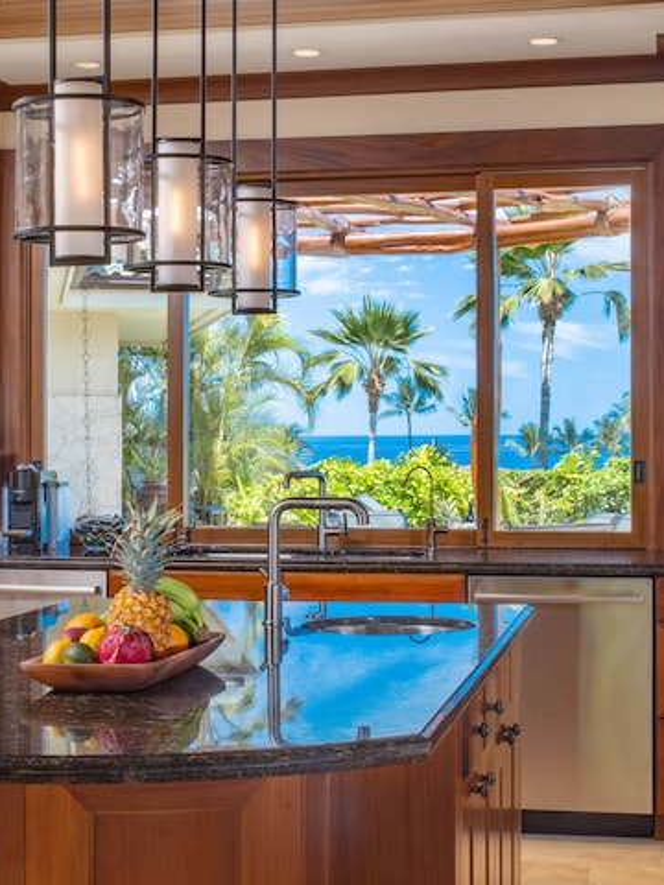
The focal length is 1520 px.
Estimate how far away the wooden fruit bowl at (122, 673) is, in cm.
266.4
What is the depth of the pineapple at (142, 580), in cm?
283.0
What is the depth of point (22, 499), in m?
5.797
